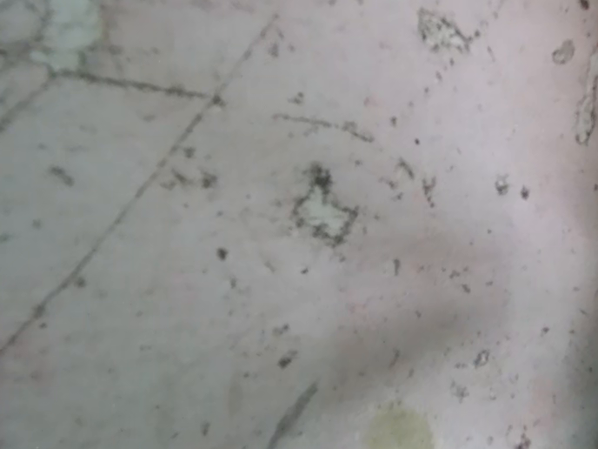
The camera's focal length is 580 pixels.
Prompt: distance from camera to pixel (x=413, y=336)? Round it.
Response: 11 centimeters

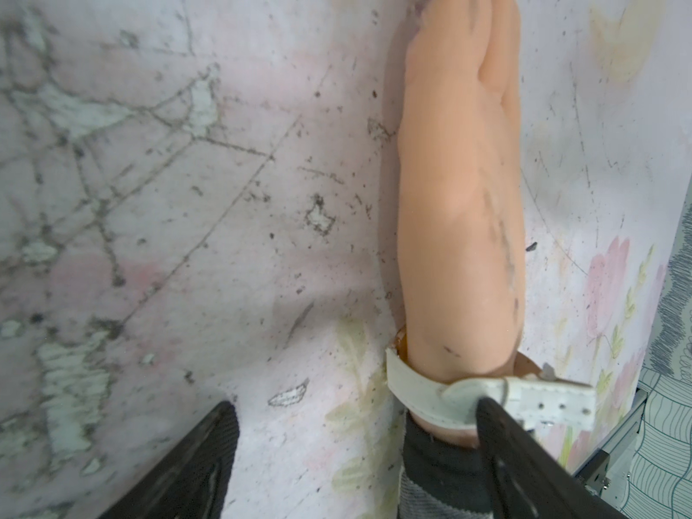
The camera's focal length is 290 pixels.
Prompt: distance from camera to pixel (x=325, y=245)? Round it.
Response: 10 centimeters

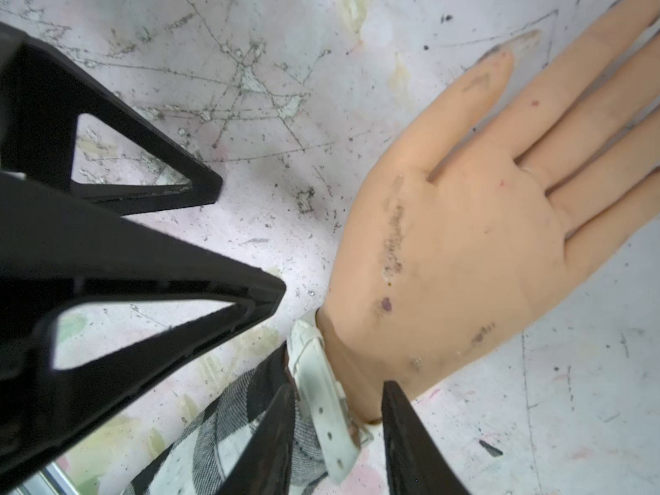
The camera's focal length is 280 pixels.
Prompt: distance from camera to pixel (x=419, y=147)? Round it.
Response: 9 centimeters

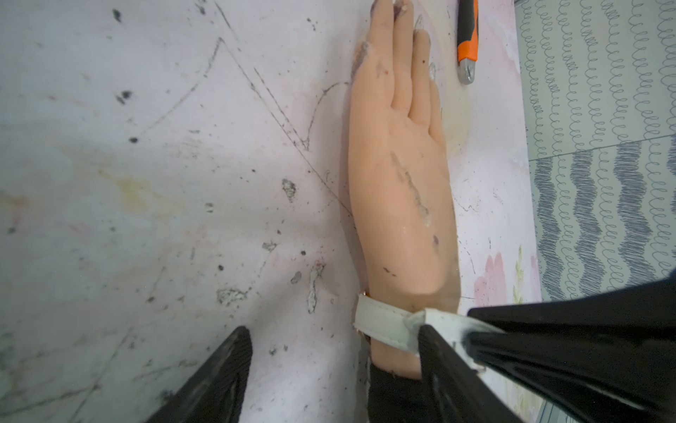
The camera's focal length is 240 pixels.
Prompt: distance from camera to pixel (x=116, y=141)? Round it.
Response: 7 centimeters

